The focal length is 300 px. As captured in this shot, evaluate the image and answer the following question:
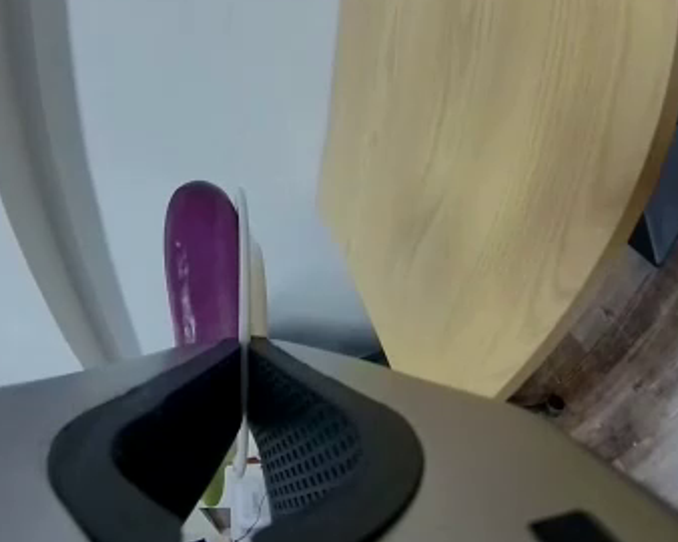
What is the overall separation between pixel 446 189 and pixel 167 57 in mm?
570

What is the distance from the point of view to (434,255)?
1.197ft

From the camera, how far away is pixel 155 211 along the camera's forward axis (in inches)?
26.52

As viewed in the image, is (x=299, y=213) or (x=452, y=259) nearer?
(x=452, y=259)

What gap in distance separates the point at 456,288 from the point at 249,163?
533 millimetres

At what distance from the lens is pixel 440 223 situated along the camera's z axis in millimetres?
347

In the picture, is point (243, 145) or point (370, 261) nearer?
point (370, 261)

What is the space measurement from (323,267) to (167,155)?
569 millimetres

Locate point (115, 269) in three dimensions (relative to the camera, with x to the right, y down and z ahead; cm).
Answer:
(-66.4, 2.9, 76.5)

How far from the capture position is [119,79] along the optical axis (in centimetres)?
42.9

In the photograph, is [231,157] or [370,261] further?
[231,157]

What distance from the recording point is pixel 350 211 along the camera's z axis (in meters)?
0.571

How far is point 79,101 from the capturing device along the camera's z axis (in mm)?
424

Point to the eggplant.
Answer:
(197, 265)

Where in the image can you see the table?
[506,81]

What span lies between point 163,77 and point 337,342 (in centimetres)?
111.5

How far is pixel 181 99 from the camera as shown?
50.6 cm

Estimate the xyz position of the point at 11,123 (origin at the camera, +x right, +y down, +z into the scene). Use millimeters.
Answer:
(-697, -285, 350)

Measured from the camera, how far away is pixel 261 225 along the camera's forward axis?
2.595 ft
